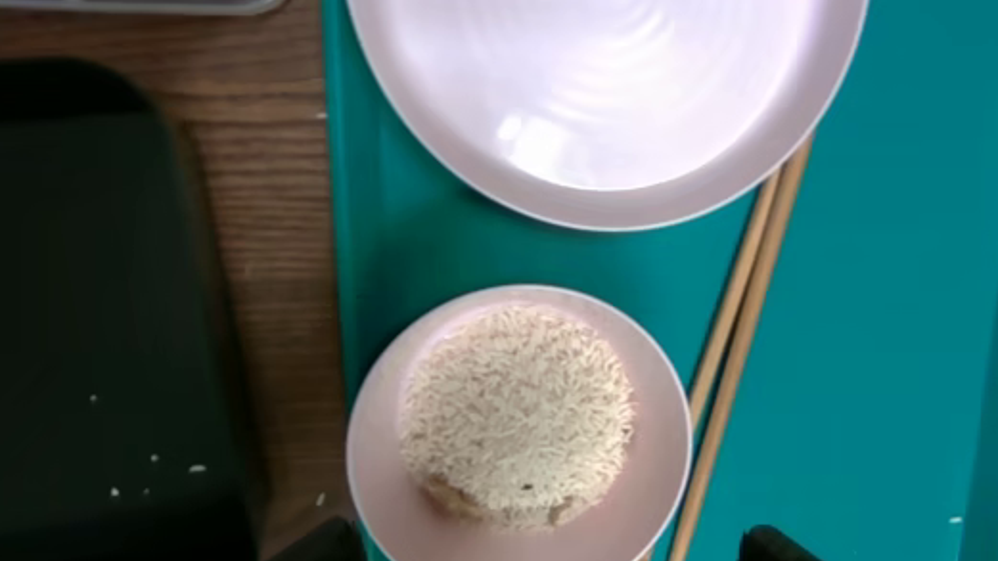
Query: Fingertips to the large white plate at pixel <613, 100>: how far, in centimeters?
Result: 18.8 cm, roughly.
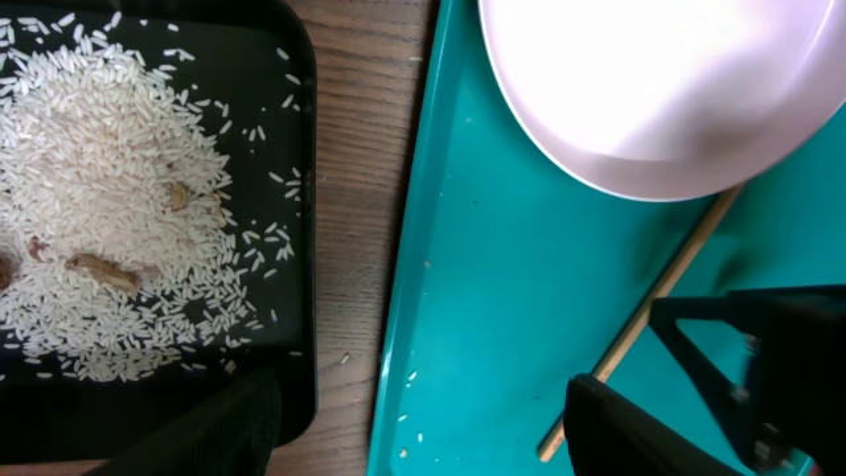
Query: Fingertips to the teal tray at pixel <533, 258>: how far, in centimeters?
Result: 14.1 cm, roughly.
